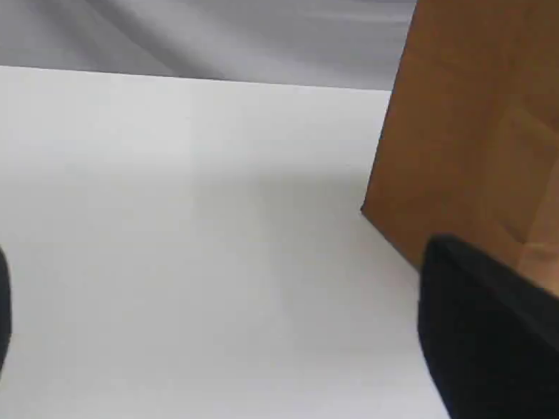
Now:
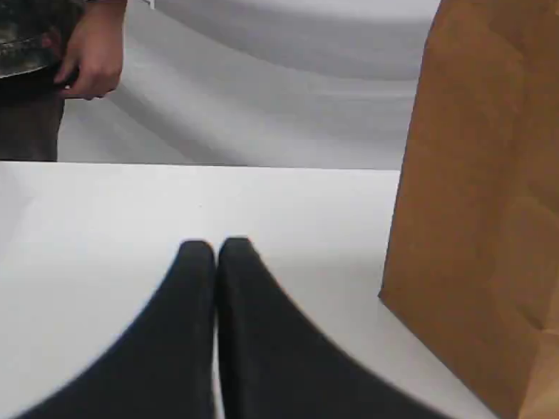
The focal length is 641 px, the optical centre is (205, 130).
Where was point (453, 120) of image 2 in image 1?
[452, 32]
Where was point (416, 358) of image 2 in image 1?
[395, 270]
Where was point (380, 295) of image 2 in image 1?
[362, 209]
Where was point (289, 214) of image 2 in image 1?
[274, 130]
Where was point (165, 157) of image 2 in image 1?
[148, 74]
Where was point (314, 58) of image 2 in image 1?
out of view
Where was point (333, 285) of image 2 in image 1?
[316, 199]
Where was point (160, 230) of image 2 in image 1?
[145, 141]
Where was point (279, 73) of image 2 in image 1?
out of view
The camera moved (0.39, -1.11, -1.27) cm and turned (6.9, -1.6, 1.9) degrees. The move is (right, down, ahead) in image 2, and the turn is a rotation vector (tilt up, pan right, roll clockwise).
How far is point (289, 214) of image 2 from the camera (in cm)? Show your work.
Same point in image 1: (274, 130)
Lens distortion: small
Without the rotation = (274, 130) rotated by (-6.9, 1.6, -1.9) degrees = (294, 205)
Disparity in y = 205 - 214 = -9 px, too small to triangulate
Depth ~ 61.2 cm
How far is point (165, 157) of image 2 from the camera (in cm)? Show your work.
Same point in image 1: (148, 74)
Lens distortion: small
Without the rotation = (148, 74) rotated by (-6.9, 1.6, -1.9) degrees = (166, 153)
Disparity in y = 153 - 157 = -4 px, too small to triangulate
Depth ~ 127.8 cm
